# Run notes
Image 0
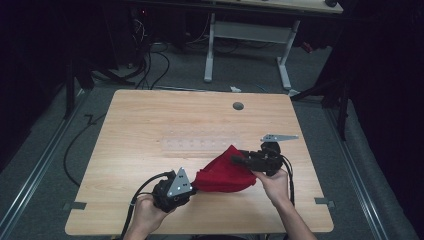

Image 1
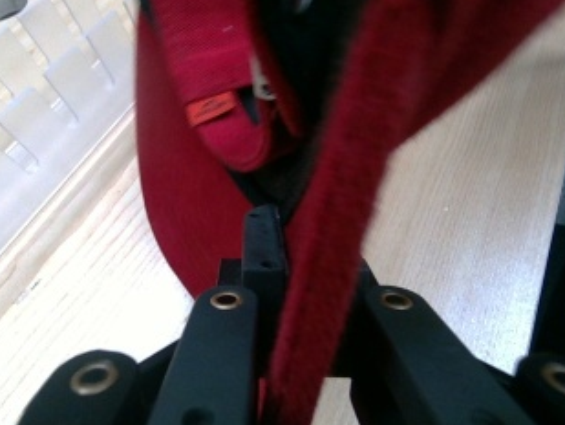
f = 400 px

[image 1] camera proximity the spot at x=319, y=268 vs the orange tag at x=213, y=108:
the spot at x=319, y=268
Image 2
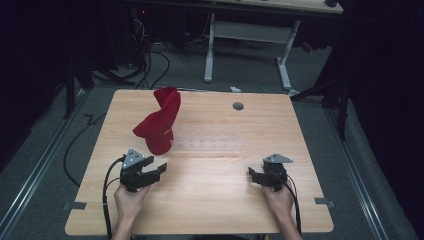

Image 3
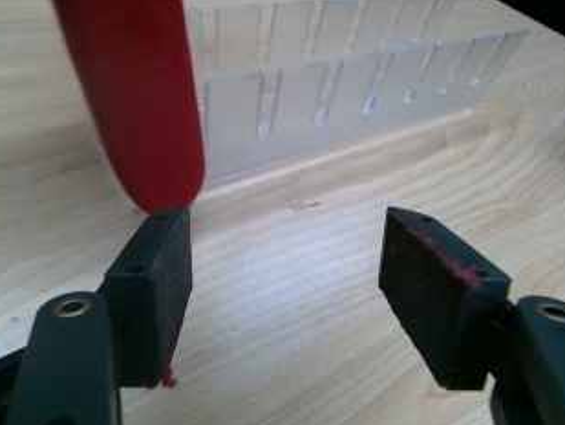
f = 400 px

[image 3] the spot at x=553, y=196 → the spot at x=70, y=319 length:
0.383 metres
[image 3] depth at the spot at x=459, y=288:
0.076 metres
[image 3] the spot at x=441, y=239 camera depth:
0.089 metres
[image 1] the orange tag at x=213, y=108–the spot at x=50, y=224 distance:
0.195 metres
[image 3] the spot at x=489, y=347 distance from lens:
0.077 metres
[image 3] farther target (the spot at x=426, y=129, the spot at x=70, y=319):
the spot at x=426, y=129
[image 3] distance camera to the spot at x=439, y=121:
0.377 metres
